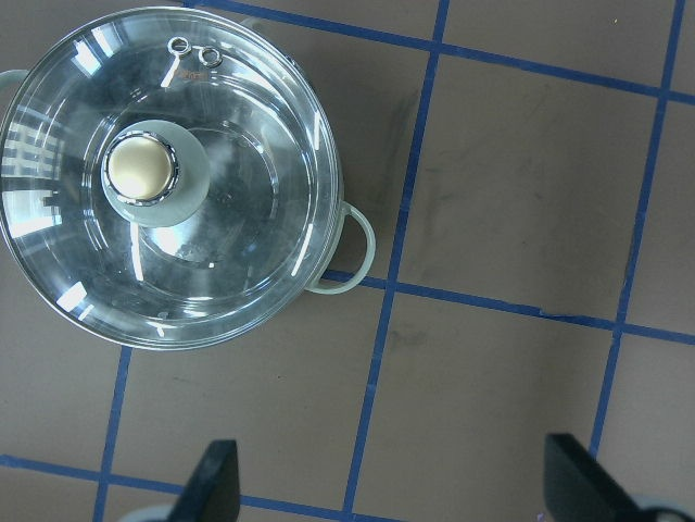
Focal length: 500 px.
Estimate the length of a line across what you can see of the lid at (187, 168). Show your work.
Physical size ≈ 24.1 cm
Edge pixels: (7, 244), (324, 112)
Size in the image = √((324 − 7)² + (244 − 112)²) = 343 px
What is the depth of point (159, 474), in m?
0.497
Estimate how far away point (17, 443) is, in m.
0.491
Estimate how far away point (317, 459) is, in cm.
50.2
